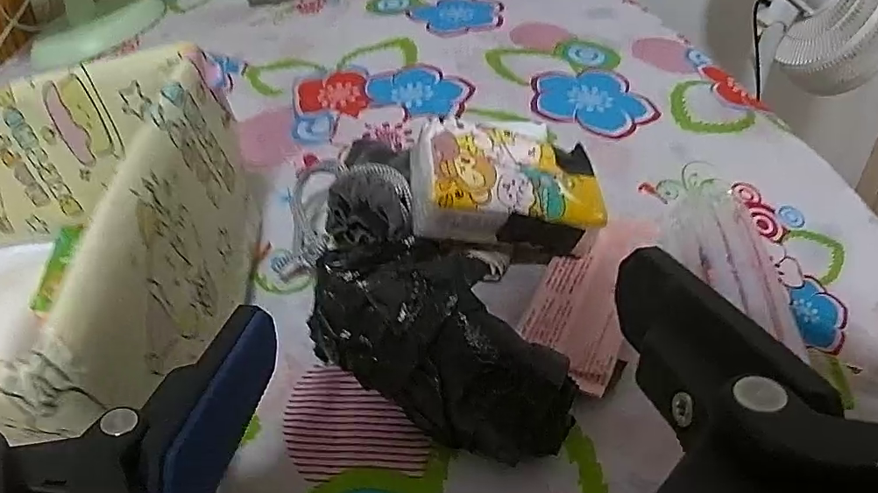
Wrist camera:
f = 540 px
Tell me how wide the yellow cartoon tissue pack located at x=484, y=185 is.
7.6 centimetres.
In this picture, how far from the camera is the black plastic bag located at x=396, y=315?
16.8 centimetres.
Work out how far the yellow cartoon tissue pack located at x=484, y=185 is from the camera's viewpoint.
19.2 centimetres.
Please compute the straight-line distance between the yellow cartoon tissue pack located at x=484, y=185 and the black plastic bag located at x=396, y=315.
5.6 centimetres.
